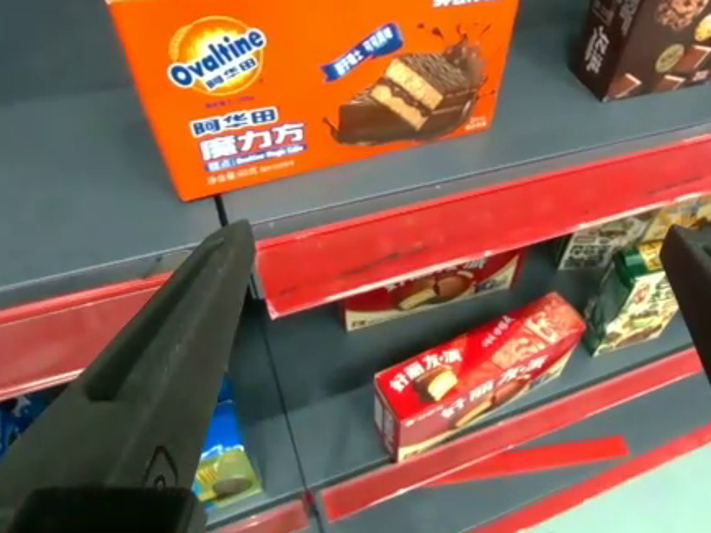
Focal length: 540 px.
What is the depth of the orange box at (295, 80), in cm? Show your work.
Physical size: about 16.8 cm
Edge pixels: (134, 80), (500, 80)
Size in the image = 500 - 134 = 366 px
Depth = focal length * physical size / size in the image = 540 * 16.8 / 366 = 24.8 cm
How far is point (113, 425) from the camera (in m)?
0.069
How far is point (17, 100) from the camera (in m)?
0.292
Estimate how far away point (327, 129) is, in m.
0.257
